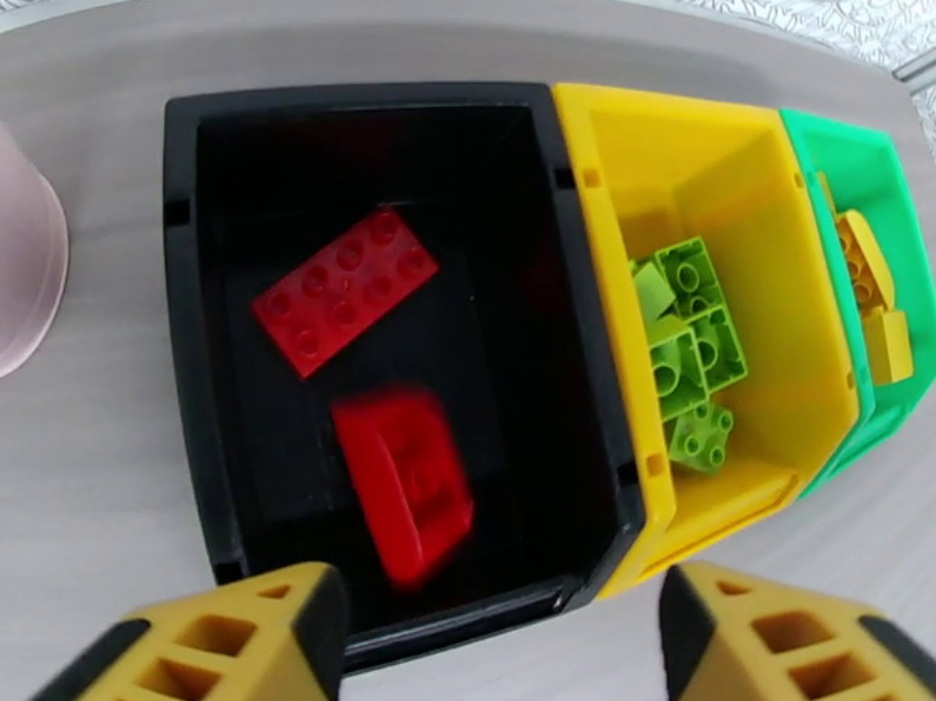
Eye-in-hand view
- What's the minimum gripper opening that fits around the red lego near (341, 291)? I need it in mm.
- 31 millimeters.
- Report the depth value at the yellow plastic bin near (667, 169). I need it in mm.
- 246 millimeters.
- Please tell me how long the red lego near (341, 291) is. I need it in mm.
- 62 millimeters.
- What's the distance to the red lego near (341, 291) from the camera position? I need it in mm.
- 199 millimeters.
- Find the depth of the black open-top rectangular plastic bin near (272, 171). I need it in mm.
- 174 millimeters.
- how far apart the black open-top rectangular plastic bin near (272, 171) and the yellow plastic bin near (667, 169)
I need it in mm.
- 168 millimeters.
